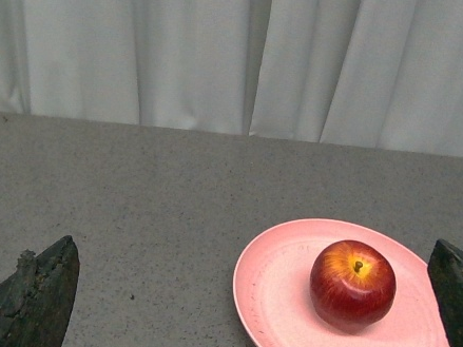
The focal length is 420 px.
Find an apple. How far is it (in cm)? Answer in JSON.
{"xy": [353, 285], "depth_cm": 38.2}
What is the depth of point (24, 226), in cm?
52.4
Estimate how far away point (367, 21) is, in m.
0.616
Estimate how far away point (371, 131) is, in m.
0.723
